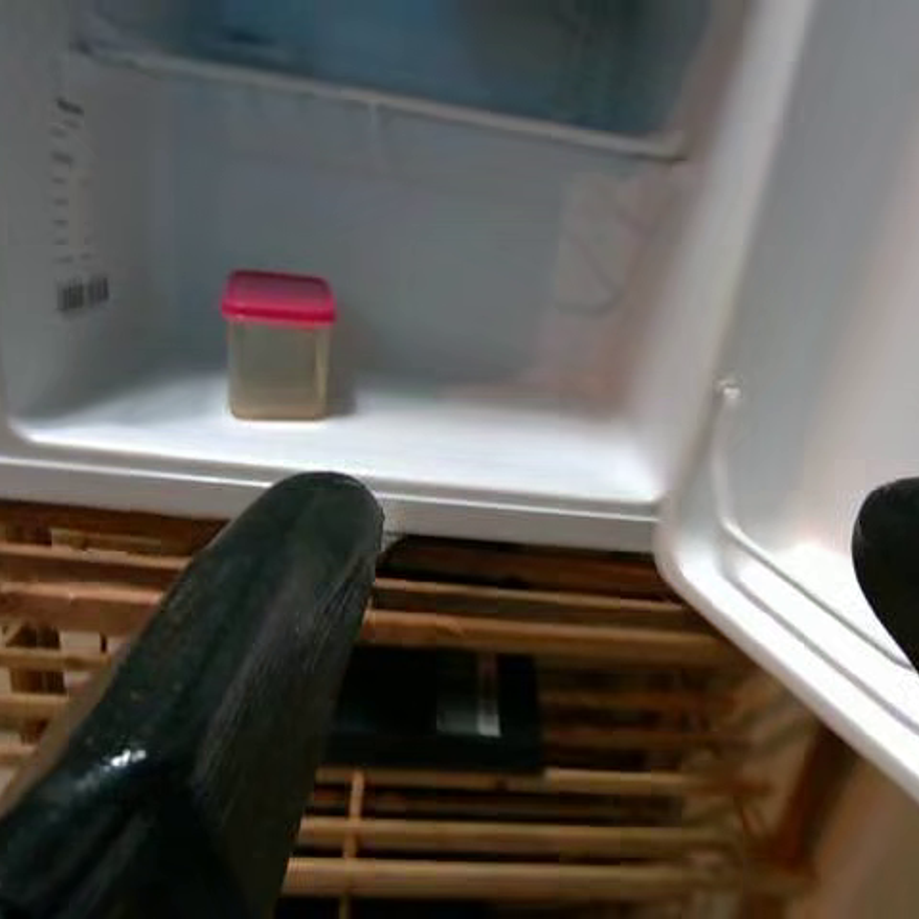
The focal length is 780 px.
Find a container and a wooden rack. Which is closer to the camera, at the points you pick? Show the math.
Container: at (280, 314), depth ≈ 43.8 cm
Wooden rack: at (671, 755), depth ≈ 67.7 cm
Compare the depths: 43.8 < 67.7
Closer: container
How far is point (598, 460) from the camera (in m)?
0.488
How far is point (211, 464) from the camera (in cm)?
40.9
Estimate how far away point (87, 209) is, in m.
0.437
